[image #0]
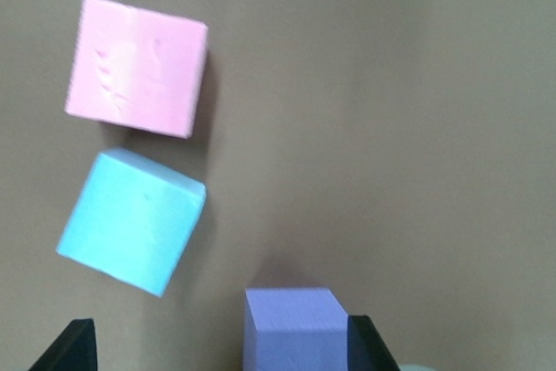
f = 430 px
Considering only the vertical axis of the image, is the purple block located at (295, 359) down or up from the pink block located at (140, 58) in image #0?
down
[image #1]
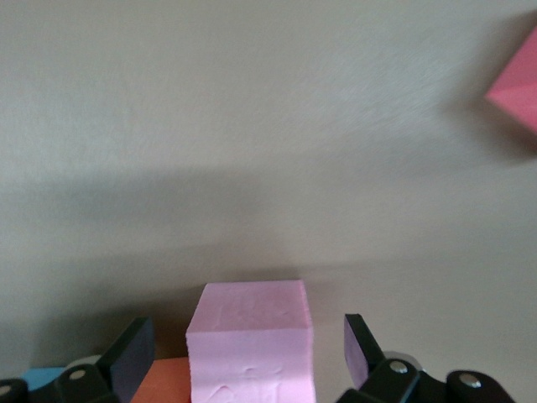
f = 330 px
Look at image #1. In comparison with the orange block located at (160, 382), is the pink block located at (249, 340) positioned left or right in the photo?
right
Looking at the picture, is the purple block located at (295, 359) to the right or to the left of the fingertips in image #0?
right
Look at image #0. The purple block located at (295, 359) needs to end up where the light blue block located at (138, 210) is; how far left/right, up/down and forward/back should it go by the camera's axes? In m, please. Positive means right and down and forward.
(-0.086, -0.086, -0.012)
